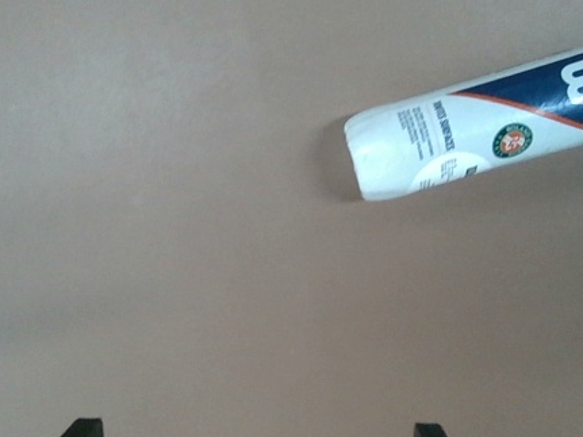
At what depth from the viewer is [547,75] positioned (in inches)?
15.36

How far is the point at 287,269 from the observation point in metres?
0.503

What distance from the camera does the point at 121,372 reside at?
0.542m

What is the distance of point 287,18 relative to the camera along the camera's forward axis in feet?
1.476

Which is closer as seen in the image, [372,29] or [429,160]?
[429,160]

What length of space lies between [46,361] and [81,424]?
0.461m

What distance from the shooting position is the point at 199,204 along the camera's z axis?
493 millimetres

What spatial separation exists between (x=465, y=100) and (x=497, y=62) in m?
0.078

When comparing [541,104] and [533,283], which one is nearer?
[541,104]

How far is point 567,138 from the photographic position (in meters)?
0.395

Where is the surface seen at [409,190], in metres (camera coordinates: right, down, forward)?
(0.094, -0.022, 0.420)

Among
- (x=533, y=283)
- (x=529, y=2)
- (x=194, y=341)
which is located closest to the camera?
(x=529, y=2)

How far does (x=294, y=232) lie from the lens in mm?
494

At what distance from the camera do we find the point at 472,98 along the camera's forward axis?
0.397 metres

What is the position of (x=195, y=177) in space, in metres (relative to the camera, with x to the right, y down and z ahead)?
(-0.088, -0.037, 0.487)

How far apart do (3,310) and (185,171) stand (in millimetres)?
248

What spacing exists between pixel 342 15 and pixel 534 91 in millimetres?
166

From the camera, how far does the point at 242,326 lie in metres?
0.520

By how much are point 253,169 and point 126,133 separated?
0.393 feet

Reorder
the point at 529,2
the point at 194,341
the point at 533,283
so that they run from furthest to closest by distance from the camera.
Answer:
1. the point at 194,341
2. the point at 533,283
3. the point at 529,2

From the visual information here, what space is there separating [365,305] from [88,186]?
28.7 cm

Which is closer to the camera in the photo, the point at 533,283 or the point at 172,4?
the point at 172,4

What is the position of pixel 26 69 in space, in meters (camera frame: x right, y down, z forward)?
(-0.236, -0.132, 0.473)
